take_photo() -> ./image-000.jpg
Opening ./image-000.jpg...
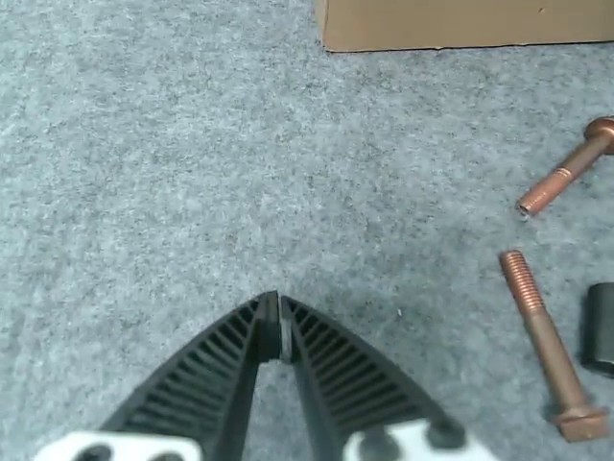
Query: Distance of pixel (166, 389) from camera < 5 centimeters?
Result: no
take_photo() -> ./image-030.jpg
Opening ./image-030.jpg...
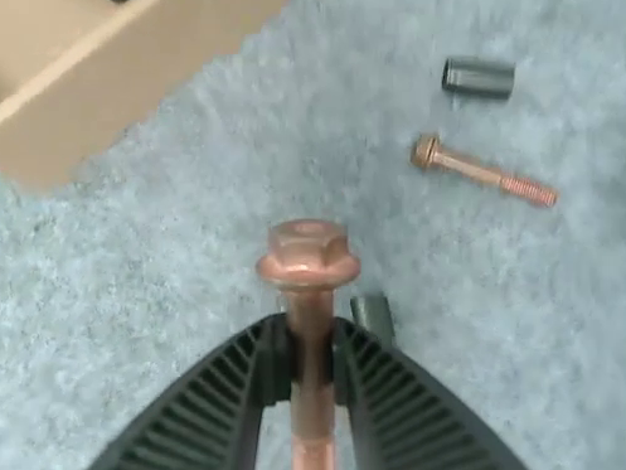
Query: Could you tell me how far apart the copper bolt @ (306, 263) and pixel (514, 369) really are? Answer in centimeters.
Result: approx. 20.1 centimeters
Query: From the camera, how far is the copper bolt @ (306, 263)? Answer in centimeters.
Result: approx. 10.7 centimeters
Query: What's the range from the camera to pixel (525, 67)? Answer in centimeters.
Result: approx. 30.1 centimeters
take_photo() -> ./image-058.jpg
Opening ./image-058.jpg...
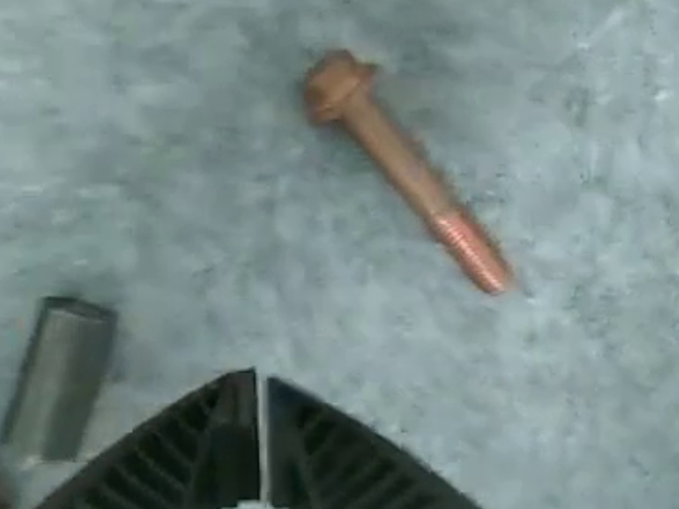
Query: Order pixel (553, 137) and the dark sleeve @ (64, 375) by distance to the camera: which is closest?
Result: the dark sleeve @ (64, 375)
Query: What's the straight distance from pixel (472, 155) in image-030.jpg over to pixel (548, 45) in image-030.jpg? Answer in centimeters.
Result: approx. 7.5 centimeters
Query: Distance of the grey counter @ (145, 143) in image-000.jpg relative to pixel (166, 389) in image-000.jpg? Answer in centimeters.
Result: approx. 15.1 centimeters
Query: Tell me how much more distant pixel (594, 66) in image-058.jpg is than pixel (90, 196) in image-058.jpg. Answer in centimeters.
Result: approx. 3.1 centimeters
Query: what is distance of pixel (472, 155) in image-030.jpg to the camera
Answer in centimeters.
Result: approx. 29.3 centimeters
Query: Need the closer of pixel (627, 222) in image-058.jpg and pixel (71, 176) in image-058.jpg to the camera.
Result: pixel (71, 176) in image-058.jpg
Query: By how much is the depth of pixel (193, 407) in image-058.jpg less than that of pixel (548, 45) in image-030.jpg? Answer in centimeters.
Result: 18.7 centimeters
